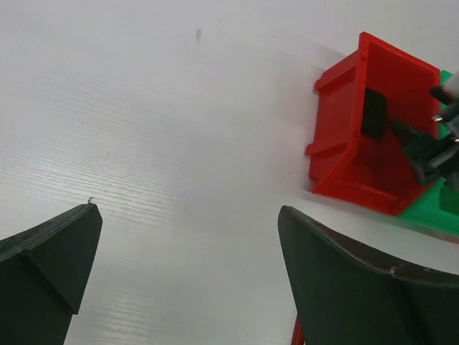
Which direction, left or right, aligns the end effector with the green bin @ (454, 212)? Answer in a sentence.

Relative to the end effector, the green bin falls on the right.

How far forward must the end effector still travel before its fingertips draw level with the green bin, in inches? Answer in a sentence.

Along the tool axis, the green bin sits beyond the tool tip by 6 inches.

